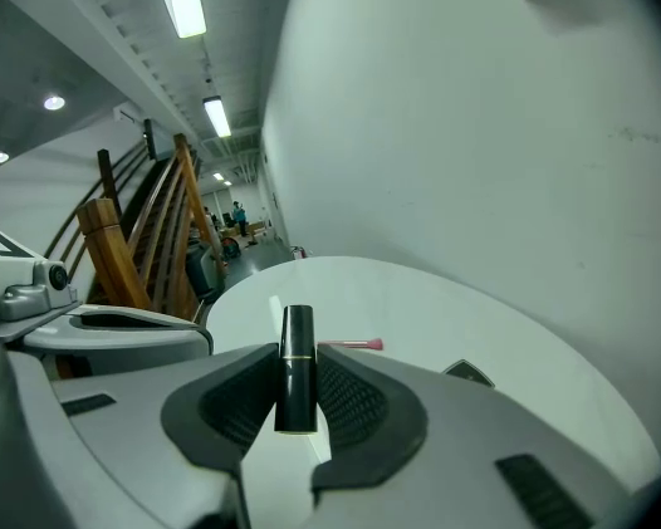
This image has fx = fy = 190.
Let me check the distance from the spot at <248, 150> to the spot at <197, 275>.
Options: 1667 mm | 959 mm | 552 mm | 2896 mm
2896 mm
Tell me the distance between the spot at <366, 131> and the spot at <405, 192>.
Options: 1024 mm | 250 mm | 506 mm
250 mm
How much larger is the depth of the spot at <248, 150> than that of the spot at <197, 275>?
Options: 850 mm | 1394 mm | 519 mm
1394 mm
Is the spot at <302, 170> more remote from the camera than the spot at <410, 106>?
Options: No | Yes
Yes
Of the spot at <353, 381> and the spot at <405, 192>, is the latter farther from the camera?
Options: No | Yes
Yes
